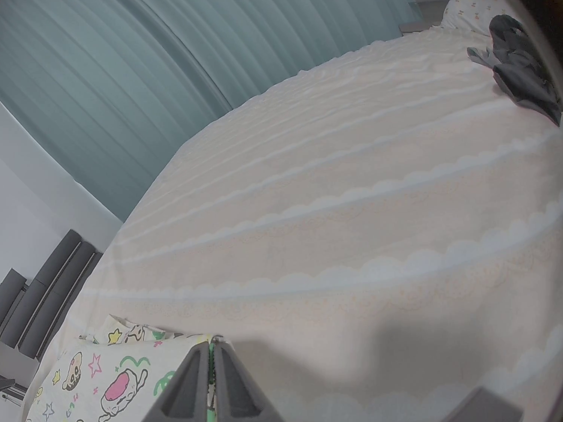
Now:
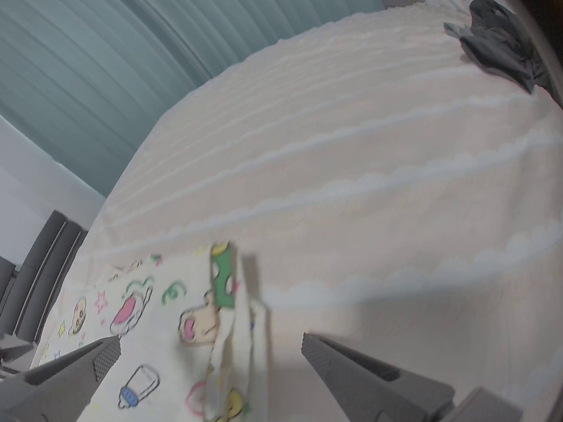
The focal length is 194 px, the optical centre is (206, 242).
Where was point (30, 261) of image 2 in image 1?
[41, 277]
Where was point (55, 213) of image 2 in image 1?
[71, 232]
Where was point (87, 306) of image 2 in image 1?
[82, 365]
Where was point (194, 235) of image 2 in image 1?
[205, 302]
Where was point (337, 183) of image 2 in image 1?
[381, 262]
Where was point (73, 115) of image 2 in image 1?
[96, 139]
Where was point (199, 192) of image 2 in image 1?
[214, 246]
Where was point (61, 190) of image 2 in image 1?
[79, 210]
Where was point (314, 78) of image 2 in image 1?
[342, 114]
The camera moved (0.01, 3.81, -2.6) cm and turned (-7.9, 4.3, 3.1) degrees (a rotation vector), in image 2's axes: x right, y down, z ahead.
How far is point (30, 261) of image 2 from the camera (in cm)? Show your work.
Match in image 1: (41, 277)
Lens distortion: too large to triangulate
Depth: about 131.1 cm
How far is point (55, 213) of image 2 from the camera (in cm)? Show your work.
Match in image 1: (71, 232)
Lens distortion: too large to triangulate
Depth: about 158.2 cm
